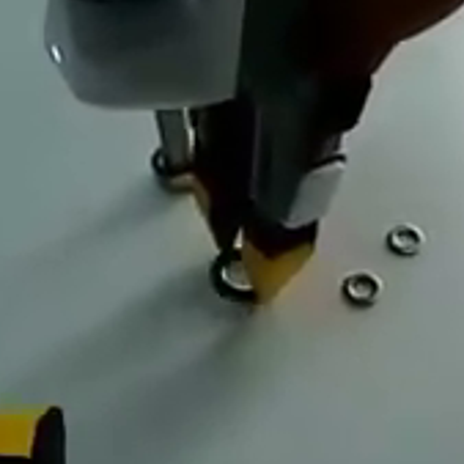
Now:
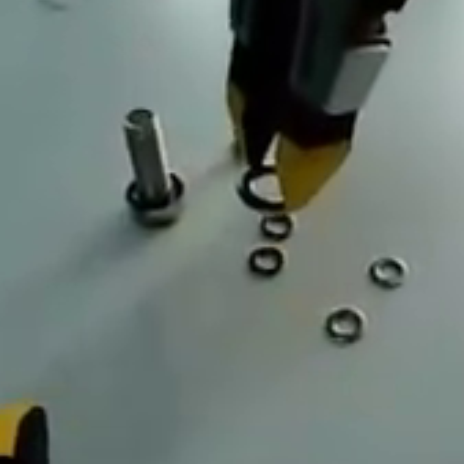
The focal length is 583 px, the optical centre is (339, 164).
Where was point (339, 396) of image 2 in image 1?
[348, 368]
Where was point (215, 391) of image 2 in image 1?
[227, 359]
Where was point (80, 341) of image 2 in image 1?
[97, 309]
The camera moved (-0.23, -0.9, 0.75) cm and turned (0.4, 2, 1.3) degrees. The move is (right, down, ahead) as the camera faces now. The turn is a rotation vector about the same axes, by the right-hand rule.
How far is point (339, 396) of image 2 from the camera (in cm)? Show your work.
Same point in image 1: (348, 368)
Lens distortion: too large to triangulate
Depth ≈ 24.4 cm
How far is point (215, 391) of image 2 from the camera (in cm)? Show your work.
Same point in image 1: (227, 359)
Lens distortion: too large to triangulate
Depth ≈ 24.1 cm
